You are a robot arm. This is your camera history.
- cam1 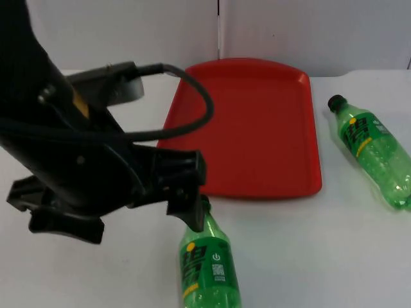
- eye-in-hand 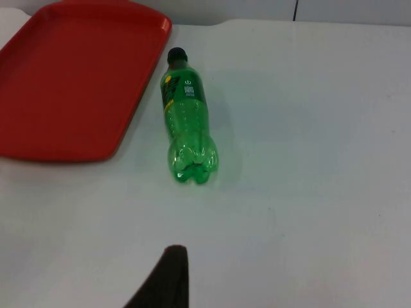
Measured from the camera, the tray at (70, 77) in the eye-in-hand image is 62.2 cm away.
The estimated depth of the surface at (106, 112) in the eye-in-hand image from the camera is 56.9 cm.
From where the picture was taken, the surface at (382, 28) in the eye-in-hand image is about 70.8 cm away.
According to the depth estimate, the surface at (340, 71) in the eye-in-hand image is 62.9 cm from the camera.
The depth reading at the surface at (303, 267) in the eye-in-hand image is 41.5 cm.
